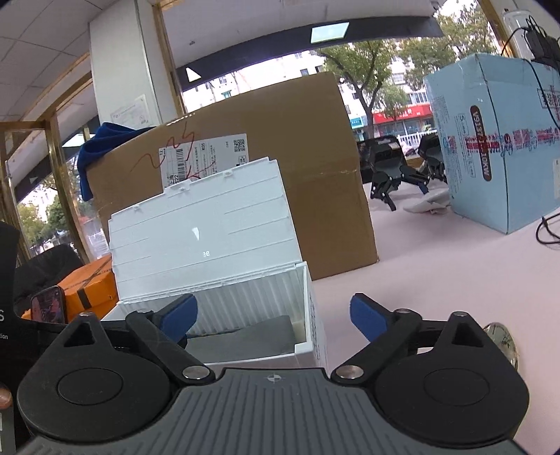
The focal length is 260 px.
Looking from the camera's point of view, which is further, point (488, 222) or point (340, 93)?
point (488, 222)

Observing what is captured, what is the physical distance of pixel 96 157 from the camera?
1.100ft

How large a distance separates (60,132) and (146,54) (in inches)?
104.68

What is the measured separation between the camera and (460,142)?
1.114ft

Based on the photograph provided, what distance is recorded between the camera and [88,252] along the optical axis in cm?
233.3

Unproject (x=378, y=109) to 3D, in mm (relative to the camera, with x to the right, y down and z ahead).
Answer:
(1578, -1847, 3345)

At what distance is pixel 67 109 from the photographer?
2407mm

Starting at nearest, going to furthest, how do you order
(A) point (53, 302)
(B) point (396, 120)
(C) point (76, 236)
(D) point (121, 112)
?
(A) point (53, 302), (D) point (121, 112), (C) point (76, 236), (B) point (396, 120)

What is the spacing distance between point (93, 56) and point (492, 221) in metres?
2.44

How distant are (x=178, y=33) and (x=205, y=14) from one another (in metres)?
0.42

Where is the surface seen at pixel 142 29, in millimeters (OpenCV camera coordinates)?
(-952, -1502, 1302)

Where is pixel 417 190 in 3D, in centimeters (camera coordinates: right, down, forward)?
(41.7, -12.4, 66.2)

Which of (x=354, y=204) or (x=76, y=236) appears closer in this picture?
(x=354, y=204)

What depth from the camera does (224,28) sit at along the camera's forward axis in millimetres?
2455

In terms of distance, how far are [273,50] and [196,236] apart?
3809 mm

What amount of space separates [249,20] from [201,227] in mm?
3395

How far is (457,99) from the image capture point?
301 mm

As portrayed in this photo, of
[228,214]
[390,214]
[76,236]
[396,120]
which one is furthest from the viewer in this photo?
[396,120]

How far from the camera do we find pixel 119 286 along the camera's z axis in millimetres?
254

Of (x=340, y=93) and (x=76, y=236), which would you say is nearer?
(x=340, y=93)

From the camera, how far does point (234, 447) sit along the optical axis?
0.03 meters

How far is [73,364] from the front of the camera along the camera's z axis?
0.145 ft

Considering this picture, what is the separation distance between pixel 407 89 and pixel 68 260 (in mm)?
4559
